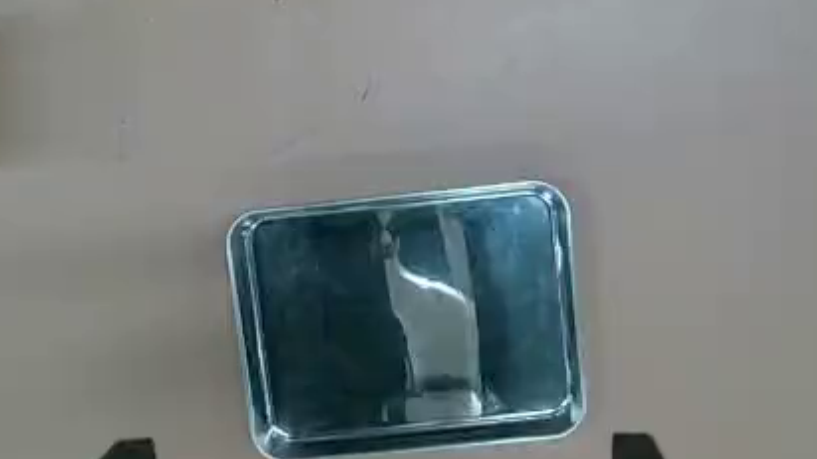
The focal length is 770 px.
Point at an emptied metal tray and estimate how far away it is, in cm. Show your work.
Pixel: (406, 320)
Opposite edges: (239, 337), (574, 306)
Apparent span = sqrt((574 - 239)^2 + (337 - 306)^2) = 336 px
Physical span ≈ 26.5 cm
Distance = focal length * physical span / apparent span = 770 * 26.5 / 336 = 60.7 cm
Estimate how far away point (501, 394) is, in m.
0.611
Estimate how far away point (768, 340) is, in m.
0.612
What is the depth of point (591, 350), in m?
0.615
